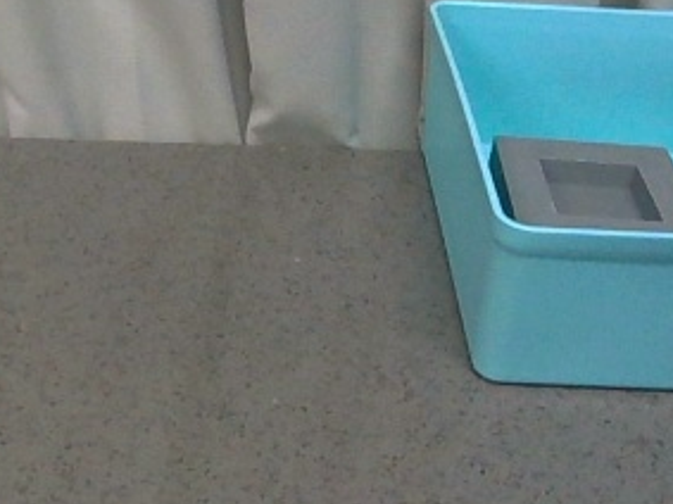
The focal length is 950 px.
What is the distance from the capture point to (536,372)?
1.567ft

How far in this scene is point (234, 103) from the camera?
626 millimetres

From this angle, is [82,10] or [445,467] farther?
[82,10]

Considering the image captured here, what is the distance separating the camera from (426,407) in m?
0.468

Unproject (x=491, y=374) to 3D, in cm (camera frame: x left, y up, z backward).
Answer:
(-7.5, -5.9, -48.1)

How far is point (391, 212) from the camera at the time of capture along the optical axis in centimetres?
59.6

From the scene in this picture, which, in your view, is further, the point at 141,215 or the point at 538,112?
the point at 538,112

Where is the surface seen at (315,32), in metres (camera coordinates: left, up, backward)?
(0.014, 0.137, -0.586)

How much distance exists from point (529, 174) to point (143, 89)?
0.889 feet

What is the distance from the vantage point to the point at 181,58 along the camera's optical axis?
0.604m

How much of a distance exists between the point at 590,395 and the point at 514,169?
11.7cm

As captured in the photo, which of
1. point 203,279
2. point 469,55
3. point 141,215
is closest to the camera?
point 203,279

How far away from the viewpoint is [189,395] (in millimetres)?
457

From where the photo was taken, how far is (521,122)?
65.4 centimetres

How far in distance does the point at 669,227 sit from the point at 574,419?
0.101 meters

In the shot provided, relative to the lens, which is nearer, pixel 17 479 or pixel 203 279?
pixel 17 479

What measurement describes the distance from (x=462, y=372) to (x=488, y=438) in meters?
0.043

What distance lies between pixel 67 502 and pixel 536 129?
1.332ft

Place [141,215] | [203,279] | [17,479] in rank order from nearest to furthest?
[17,479]
[203,279]
[141,215]

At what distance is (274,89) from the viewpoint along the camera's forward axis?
60.6 centimetres

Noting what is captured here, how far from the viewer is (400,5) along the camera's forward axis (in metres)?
0.609

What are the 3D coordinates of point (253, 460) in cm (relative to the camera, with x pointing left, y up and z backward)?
(3.8, -9.3, -43.1)

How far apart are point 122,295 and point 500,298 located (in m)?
0.202
